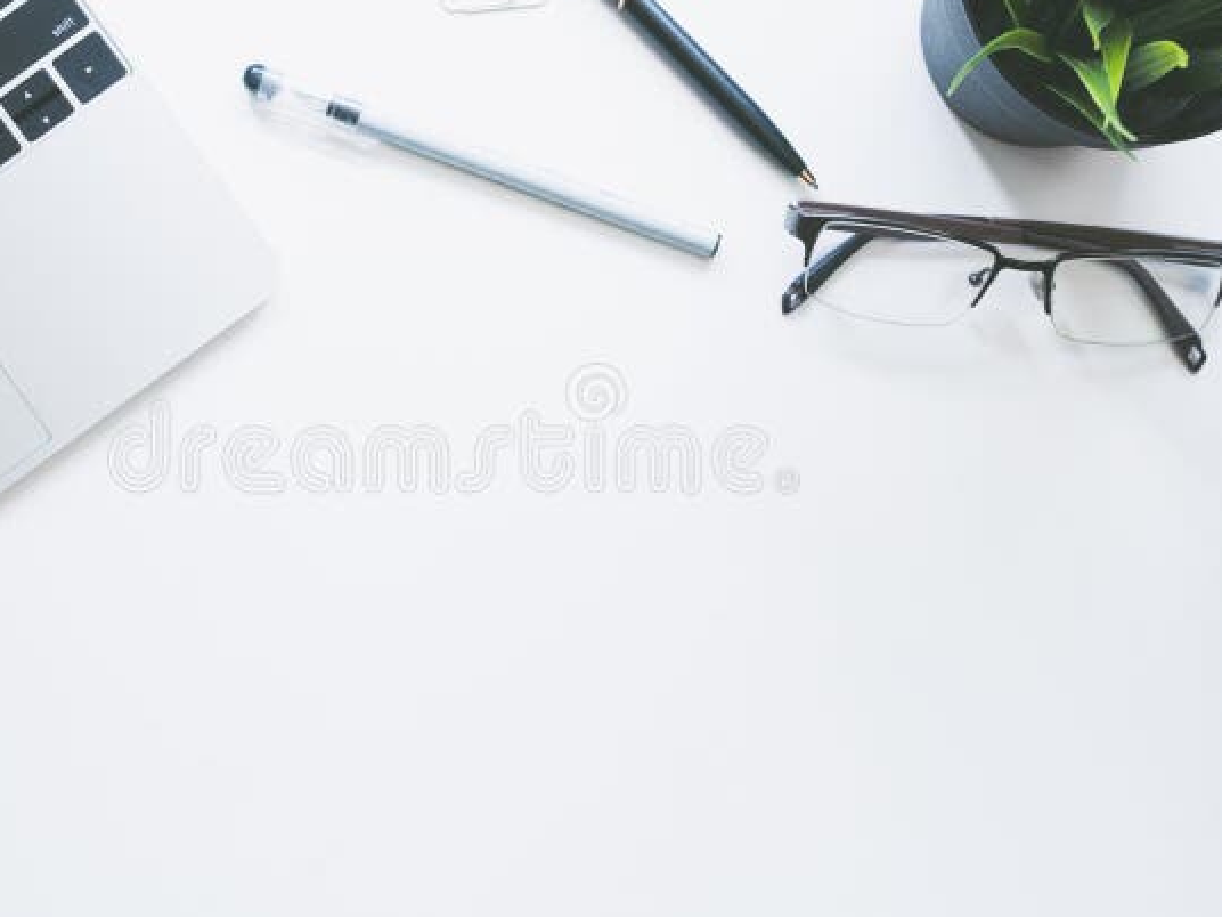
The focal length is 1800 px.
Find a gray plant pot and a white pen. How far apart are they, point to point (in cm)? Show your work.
Gray plant pot: at (1001, 85), depth ≈ 51.2 cm
White pen: at (477, 165), depth ≈ 53.6 cm
Difference across the image ≈ 15.0 cm
Depth difference = 53.6 − 51.2 = 2.4 cm
Total distance = √(difference across the image² + depth difference²) = √(15.0² + 2.4²) = 15.2 cm
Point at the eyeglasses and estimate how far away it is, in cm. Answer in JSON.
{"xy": [974, 263], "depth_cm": 55.2}
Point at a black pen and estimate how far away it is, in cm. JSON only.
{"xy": [653, 19], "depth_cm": 53.8}
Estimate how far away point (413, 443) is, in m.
0.538
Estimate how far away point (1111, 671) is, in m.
0.554
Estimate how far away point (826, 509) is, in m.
0.546
